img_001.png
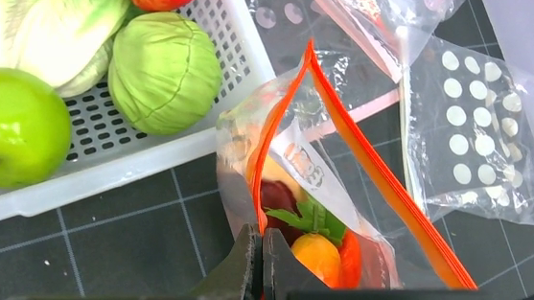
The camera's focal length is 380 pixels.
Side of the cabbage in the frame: left.
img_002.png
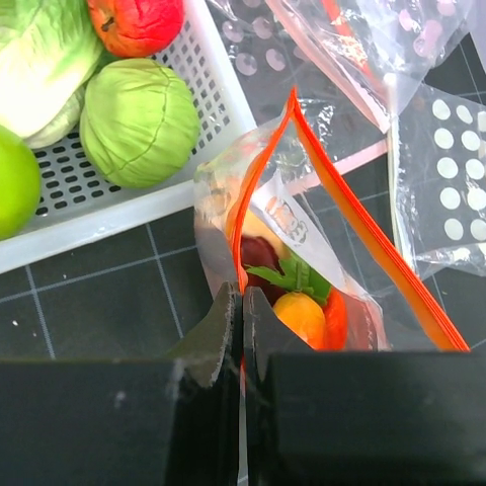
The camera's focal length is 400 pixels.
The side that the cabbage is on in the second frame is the left.
